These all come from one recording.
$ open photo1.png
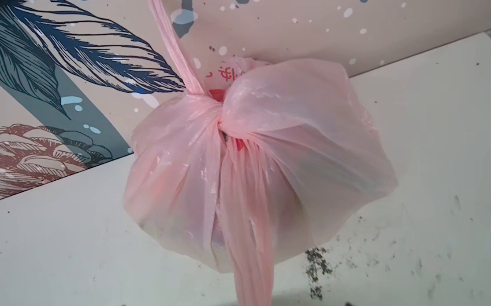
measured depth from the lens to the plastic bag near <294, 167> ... 0.26 metres.
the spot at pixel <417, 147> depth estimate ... 0.33 metres.
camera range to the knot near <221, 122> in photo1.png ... 0.25 metres.
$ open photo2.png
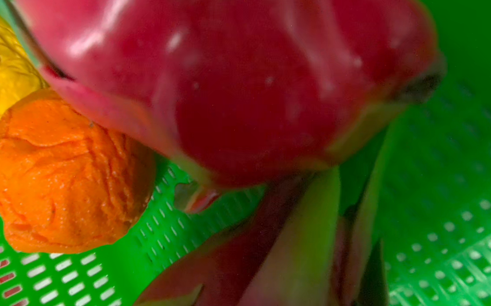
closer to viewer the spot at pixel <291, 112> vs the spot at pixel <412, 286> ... The spot at pixel <291, 112>.
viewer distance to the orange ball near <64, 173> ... 0.11 metres.
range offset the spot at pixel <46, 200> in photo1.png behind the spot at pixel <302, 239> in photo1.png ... 0.17 metres.
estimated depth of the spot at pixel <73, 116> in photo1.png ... 0.42 metres.
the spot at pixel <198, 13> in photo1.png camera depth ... 0.34 metres.
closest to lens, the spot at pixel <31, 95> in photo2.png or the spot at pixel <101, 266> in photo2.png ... The spot at pixel <31, 95> in photo2.png.
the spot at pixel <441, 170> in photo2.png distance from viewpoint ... 0.11 metres.
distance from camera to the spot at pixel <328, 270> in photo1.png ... 0.29 metres.
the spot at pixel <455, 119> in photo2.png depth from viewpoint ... 0.11 metres.
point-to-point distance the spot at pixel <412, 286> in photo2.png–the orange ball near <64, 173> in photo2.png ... 0.14 metres.
